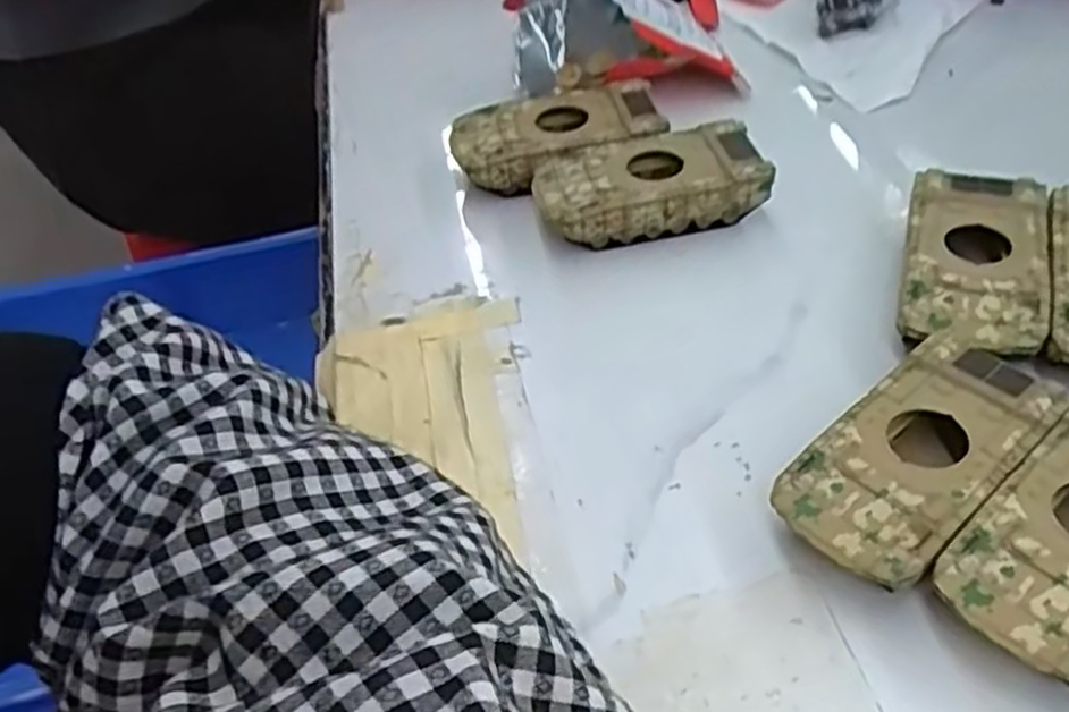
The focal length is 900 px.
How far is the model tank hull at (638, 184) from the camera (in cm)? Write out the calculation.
Endpoints: (537, 209), (773, 164)
Physical span ~ 10.5 cm
Span in pixels = sqrt((773 - 537)**2 + (209 - 164)**2) = 240 px
Depth = focal length * physical span / span in pixels = 900 * 10.5 / 240 = 39.4 cm
